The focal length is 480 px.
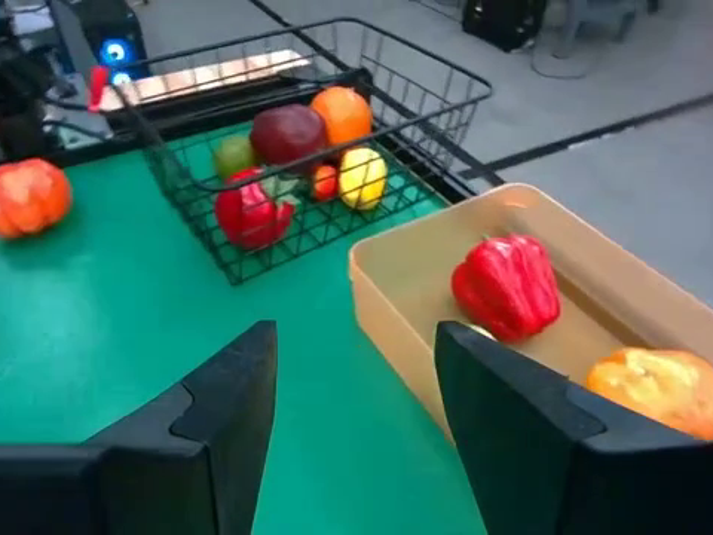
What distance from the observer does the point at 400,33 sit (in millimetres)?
3191

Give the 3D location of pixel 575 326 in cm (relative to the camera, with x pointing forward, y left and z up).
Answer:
(39.6, -17.3, -4.7)

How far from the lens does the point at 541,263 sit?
1.199ft

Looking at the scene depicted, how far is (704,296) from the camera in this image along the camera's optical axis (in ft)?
5.47

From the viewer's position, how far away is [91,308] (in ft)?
1.23

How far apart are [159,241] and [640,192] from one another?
2151 millimetres

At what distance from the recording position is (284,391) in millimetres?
337

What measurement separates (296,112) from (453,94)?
2289mm

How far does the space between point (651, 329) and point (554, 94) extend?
8.704 feet

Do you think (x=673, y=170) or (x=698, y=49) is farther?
(x=698, y=49)

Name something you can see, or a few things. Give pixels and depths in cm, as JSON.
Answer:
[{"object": "red pepper", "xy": [508, 286], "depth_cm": 35.1}]

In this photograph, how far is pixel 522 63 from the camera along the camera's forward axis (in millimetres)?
2954

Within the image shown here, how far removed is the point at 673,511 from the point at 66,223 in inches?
19.86

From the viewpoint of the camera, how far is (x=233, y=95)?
61.7cm

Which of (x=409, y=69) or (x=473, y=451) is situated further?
(x=409, y=69)

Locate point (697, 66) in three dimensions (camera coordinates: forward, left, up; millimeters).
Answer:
(3049, -2059, 1220)

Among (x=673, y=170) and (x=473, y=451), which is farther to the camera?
(x=673, y=170)

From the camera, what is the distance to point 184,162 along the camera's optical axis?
0.53 meters
